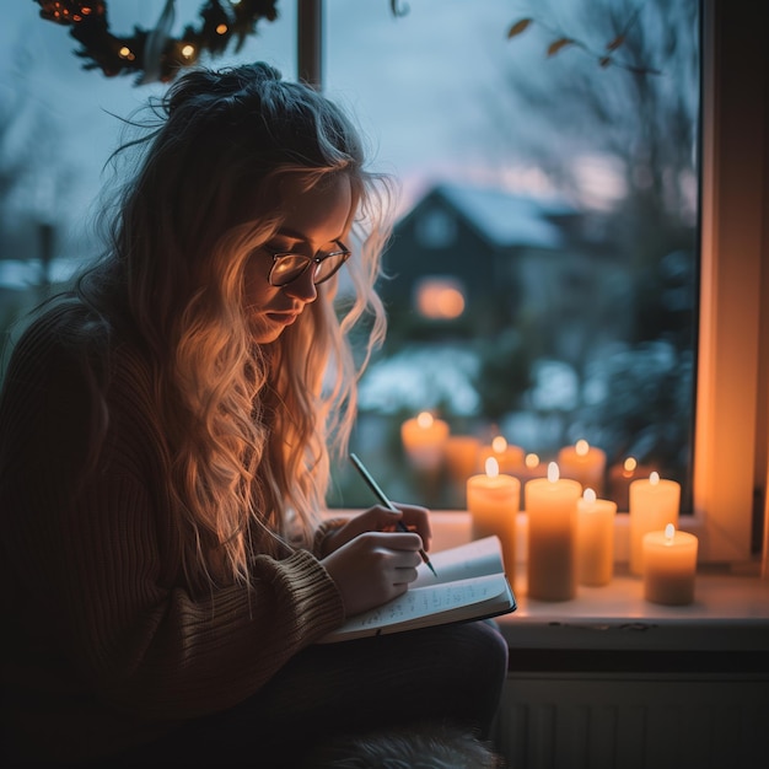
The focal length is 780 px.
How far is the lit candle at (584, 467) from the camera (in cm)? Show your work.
Endpoints: (584, 439), (584, 488)
Real size ≈ 8.8 cm
Apparent size = 488 - 439 = 49 px
Depth = focal length · real size / apparent size = 780 · 8.8 / 49 = 140.1 cm
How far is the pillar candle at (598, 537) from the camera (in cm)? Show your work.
Endpoints: (593, 490), (588, 587)
Real size ≈ 15.6 cm
Apparent size = √((593 - 588)² + (587 - 490)²) = 97 px
Depth = focal length · real size / apparent size = 780 · 15.6 / 97 = 125.4 cm
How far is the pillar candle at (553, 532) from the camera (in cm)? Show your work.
Endpoints: (553, 462), (553, 602)
Real size ≈ 21.6 cm
Apparent size = 602 - 462 = 140 px
Depth = focal length · real size / apparent size = 780 · 21.6 / 140 = 120.3 cm
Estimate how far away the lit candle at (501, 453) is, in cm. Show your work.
Endpoints: (480, 455), (524, 455)
Real size ≈ 8.0 cm
Apparent size = 524 - 480 = 44 px
Depth = focal length · real size / apparent size = 780 · 8.0 / 44 = 141.8 cm
